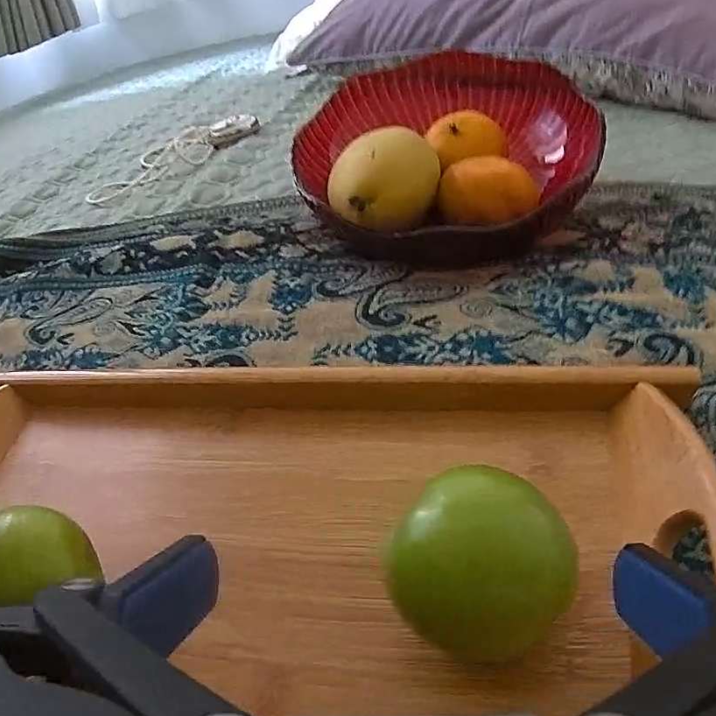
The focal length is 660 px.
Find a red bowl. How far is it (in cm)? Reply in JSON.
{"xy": [554, 130], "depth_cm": 42.5}
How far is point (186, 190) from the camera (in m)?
0.56
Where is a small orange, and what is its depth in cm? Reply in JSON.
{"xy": [480, 190], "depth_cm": 39.7}
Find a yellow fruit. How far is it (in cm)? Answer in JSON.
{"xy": [383, 181], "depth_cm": 38.2}
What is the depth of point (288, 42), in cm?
87.1
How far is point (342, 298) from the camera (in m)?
0.37
